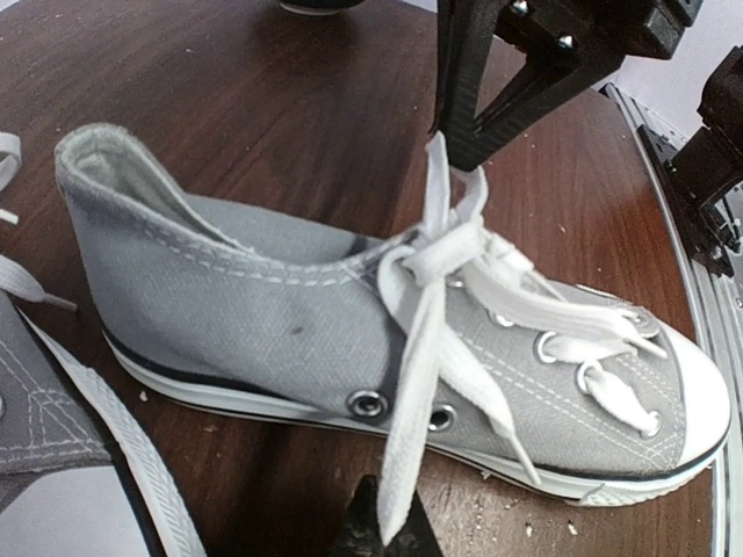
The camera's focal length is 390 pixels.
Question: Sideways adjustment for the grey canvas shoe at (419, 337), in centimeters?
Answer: Right: 0.7 cm.

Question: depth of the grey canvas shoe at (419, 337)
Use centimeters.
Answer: ~7.8 cm.

